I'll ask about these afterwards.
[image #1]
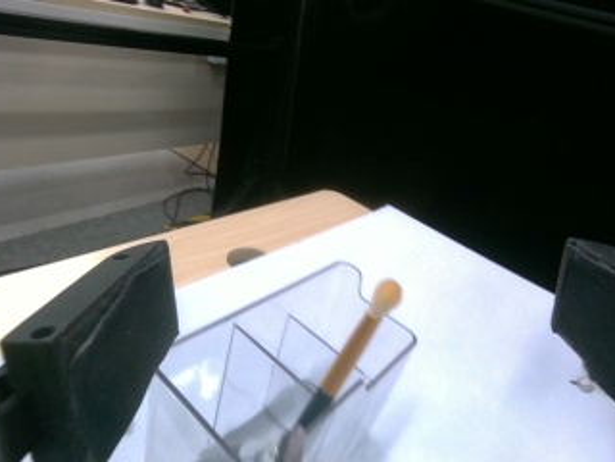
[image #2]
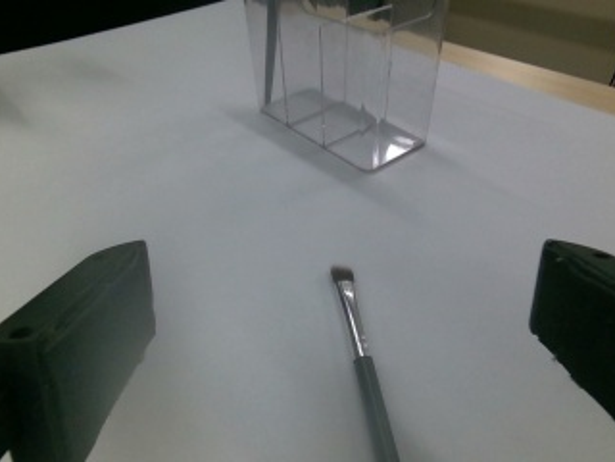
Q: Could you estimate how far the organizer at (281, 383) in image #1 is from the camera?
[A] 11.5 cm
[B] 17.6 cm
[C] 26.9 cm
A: B
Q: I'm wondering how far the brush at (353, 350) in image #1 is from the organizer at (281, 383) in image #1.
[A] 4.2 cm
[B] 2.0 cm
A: A
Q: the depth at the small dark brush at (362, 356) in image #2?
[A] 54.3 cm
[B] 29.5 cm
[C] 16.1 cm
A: C
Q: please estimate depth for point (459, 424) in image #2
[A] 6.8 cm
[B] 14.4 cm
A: B
